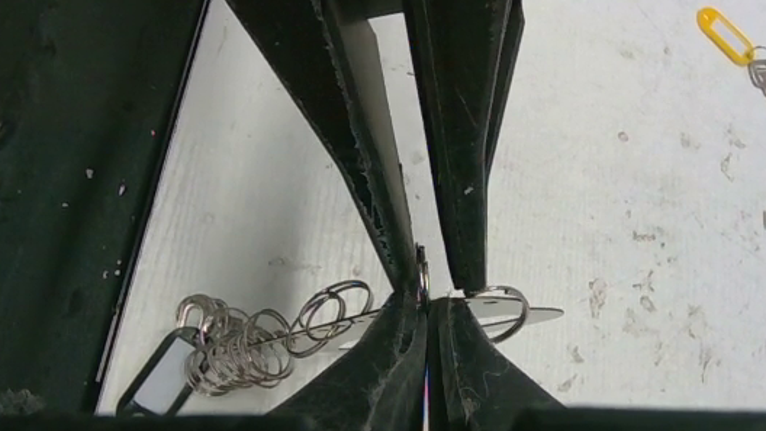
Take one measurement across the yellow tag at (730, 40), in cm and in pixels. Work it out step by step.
Real size: about 4.9 cm
Endpoints: (700, 10), (750, 60)
Apparent size = sqrt((750 - 700)^2 + (60 - 10)^2) = 71 px
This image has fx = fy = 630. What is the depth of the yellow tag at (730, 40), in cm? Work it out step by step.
Distance = focal length * real size / apparent size = 630 * 4.9 / 71 = 43.5 cm
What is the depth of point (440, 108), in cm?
12.3
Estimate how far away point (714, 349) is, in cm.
35.6
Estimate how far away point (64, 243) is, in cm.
26.2
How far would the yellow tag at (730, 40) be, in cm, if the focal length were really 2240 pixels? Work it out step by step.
Distance = focal length * real size / apparent size = 2240 * 4.9 / 71 = 154.6 cm
